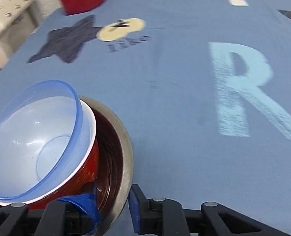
Camera-to-metal bowl seen at column 124, row 146 range? (in cm) Format: JSON
Answer:
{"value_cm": 14.3}
Is the surface at column 286, row 8 farther from the camera than the surface at column 134, row 72, or is it the other way around? Format: JSON
Answer:
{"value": "surface at column 286, row 8"}
Nearer to camera: the surface at column 275, row 139, or the surface at column 194, row 92? Format: JSON
Answer:
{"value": "surface at column 275, row 139"}
The surface at column 283, row 86 vs the surface at column 47, row 23, which is nearer the lens? Format: JSON
Answer:
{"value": "surface at column 283, row 86"}
Where along the depth axis is the surface at column 214, row 137, counting from the camera? (in cm) Format: JSON
Answer:
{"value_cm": 27.8}
